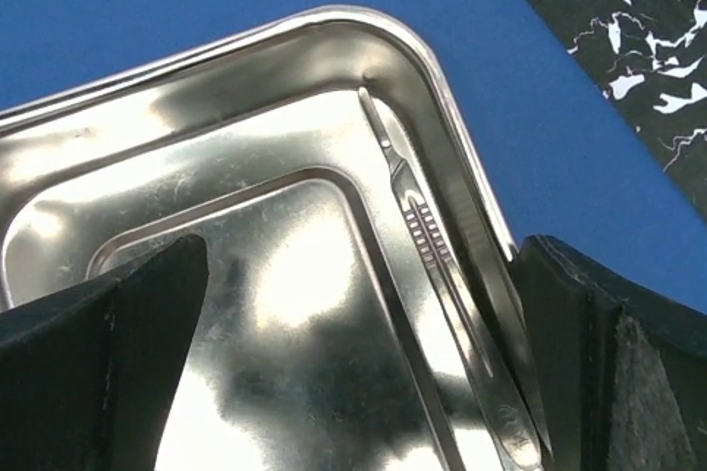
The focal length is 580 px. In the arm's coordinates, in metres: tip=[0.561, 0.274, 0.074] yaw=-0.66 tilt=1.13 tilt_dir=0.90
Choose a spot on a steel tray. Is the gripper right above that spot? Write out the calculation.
Steel tray: pixel (238, 38)
Spot straight below the gripper: (361, 263)
Error right in the picture ≈ -0.036 m
Error up in the picture ≈ 0.057 m
Picture right, in the arm's axes = (cos(yaw), sin(yaw)) = (cos(-0.66), sin(-0.66)) = (0.790, -0.613)
Picture up, in the arm's axes = (-sin(yaw), cos(yaw)) = (0.613, 0.790)
Move = error right × picture right + error up × picture up = -0.036 × (0.790, -0.613) + 0.057 × (0.613, 0.790) = (0.007, 0.067) m
Goal = tip + move = (0.561, 0.274) + (0.007, 0.067) = (0.568, 0.341) m
Length of the move = √(0.007² + 0.067²) = 0.067 m
Lined up (within 0.02 m)? 0.067 ≥ 0.02, so no
